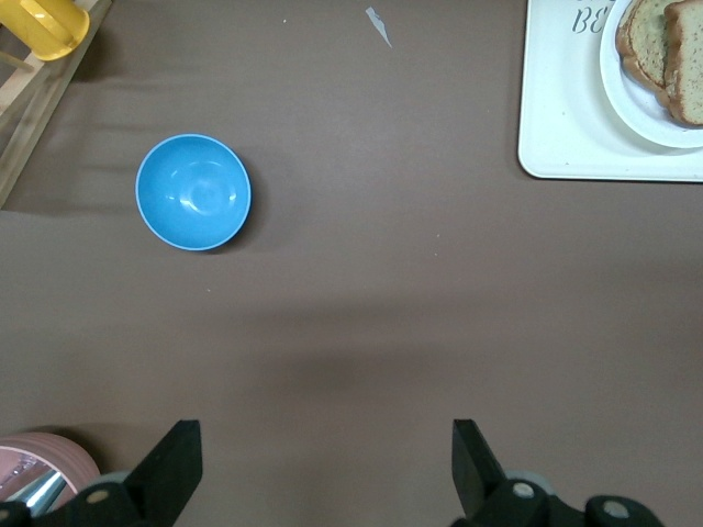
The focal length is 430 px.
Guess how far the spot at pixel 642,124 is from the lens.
21.0in.

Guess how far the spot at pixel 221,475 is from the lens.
23.2in.

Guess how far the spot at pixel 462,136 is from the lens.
21.1in.

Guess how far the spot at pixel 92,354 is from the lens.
22.4in.

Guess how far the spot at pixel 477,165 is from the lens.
21.3in.

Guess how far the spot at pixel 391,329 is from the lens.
22.3in.

